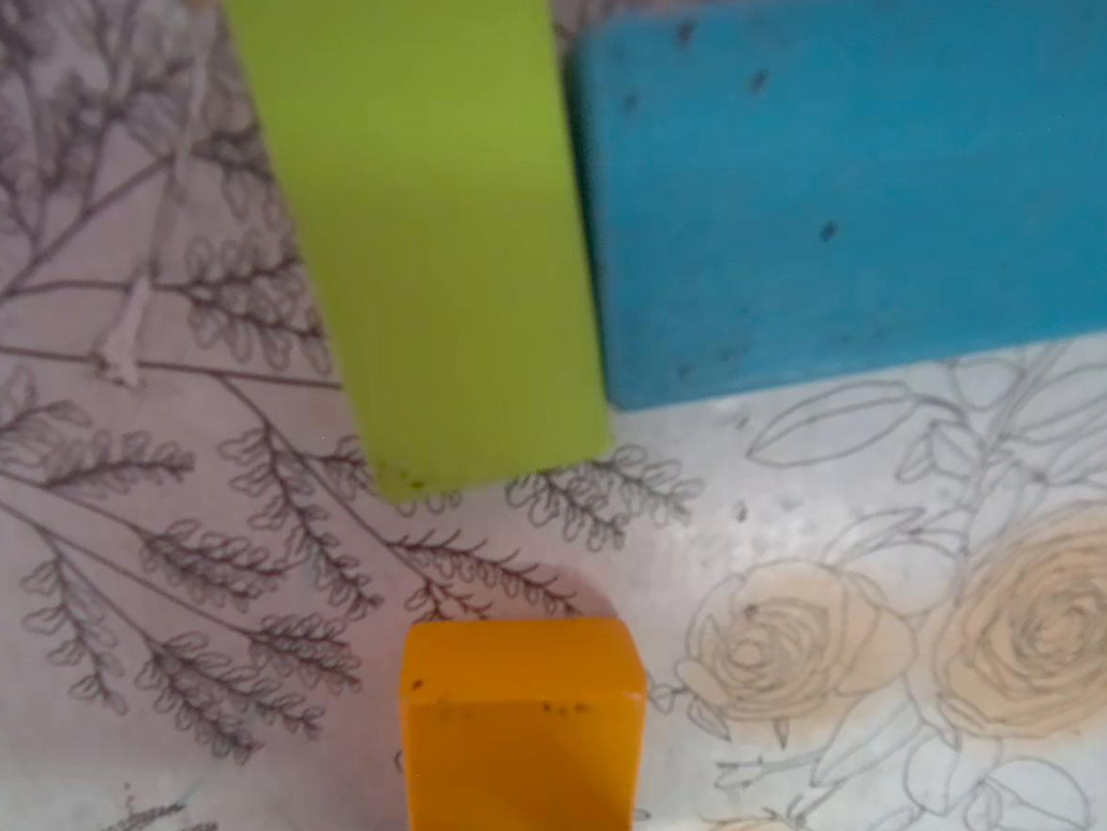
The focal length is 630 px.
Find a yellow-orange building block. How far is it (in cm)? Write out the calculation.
Location: (521, 776)
Edges: (409, 827), (631, 821)
Apparent size = √((631 - 409)² + (827 - 821)²) = 222 px
Actual size ≈ 2.7 cm
Depth = focal length × actual size / apparent size = 630 × 2.7 / 222 = 7.7 cm
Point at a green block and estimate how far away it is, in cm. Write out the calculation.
Location: (427, 211)
Edges: (291, 213), (572, 151)
Apparent size = √((572 - 291)² + (213 - 151)²) = 288 px
Actual size ≈ 2.3 cm
Depth = focal length × actual size / apparent size = 630 × 2.3 / 288 = 5.0 cm
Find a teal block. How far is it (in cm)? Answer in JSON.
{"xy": [1013, 183], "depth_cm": 5.3}
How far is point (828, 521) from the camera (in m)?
0.08
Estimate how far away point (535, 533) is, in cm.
7.6
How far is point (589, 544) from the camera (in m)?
0.08
